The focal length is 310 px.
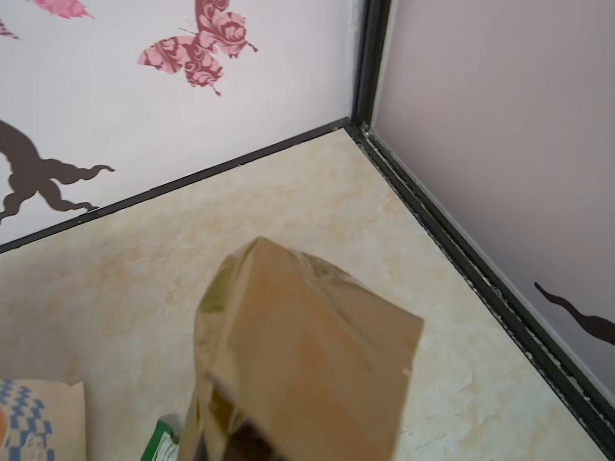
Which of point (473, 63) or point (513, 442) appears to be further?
point (473, 63)

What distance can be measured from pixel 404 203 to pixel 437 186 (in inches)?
2.54

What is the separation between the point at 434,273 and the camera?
0.466 m

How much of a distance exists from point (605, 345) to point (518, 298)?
0.088 metres

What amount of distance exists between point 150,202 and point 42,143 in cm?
19.4

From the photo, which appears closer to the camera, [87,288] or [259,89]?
[87,288]

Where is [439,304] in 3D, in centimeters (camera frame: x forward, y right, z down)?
(44.3, 15.8, 8.4)

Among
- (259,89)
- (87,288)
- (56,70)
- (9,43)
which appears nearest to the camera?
(9,43)

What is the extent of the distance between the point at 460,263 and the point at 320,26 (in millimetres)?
401

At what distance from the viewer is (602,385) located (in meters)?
0.439

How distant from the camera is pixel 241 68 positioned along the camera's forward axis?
49.8 centimetres

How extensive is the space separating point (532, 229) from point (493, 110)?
141 millimetres

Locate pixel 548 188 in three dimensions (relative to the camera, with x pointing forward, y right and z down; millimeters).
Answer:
(399, 253, -45)

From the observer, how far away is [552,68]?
346 mm

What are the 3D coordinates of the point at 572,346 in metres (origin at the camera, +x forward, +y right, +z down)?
(0.457, 0.303, 0.126)

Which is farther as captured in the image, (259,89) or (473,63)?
(259,89)

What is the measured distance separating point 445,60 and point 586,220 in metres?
0.233

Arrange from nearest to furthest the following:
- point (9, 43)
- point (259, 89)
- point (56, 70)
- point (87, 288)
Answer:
point (9, 43) → point (56, 70) → point (87, 288) → point (259, 89)

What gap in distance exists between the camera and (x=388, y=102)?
0.591m

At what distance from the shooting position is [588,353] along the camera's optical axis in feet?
1.443

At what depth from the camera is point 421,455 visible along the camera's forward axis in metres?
0.358

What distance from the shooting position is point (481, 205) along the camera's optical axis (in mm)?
494

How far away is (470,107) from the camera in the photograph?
1.454 feet
